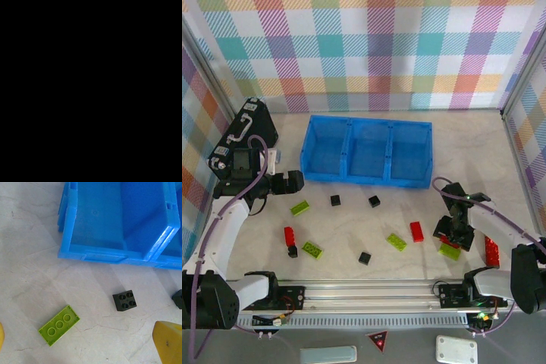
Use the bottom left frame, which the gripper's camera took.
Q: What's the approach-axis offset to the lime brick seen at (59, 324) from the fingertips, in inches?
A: 4.4 inches
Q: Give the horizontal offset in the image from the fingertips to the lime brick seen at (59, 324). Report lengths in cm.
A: 2.9 centimetres left
